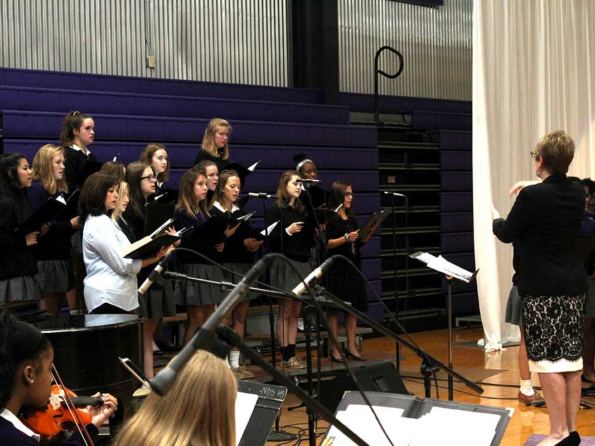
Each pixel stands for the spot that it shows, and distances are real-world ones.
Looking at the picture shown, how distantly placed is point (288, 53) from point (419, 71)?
2.07m

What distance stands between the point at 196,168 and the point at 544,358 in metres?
2.96

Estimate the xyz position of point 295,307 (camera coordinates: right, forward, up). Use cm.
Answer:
(-2, 645, -68)

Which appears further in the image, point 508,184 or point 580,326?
point 508,184

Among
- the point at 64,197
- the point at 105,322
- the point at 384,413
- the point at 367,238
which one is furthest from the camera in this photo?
the point at 367,238

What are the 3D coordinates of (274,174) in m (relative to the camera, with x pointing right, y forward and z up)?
(-0.23, 8.21, 0.49)

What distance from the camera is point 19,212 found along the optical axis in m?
5.07

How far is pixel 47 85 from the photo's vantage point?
7.77 meters

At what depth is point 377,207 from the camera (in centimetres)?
895

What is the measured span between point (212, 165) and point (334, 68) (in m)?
4.08

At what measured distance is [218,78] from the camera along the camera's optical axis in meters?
9.36

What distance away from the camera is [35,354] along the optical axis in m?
2.43

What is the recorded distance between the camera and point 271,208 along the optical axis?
261 inches

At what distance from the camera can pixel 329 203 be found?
709cm

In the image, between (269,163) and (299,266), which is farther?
(269,163)

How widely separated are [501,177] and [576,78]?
1.69 metres

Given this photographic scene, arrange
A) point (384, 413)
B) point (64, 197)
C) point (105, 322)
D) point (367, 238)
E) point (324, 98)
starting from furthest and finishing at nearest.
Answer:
point (324, 98) → point (367, 238) → point (64, 197) → point (105, 322) → point (384, 413)

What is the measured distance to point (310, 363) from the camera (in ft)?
13.6

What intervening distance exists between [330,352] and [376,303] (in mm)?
2069

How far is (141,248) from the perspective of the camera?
4.58 m

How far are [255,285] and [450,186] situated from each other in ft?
14.7

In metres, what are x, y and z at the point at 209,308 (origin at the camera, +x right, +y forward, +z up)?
(-0.64, 5.91, -0.62)

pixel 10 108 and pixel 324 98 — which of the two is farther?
pixel 324 98
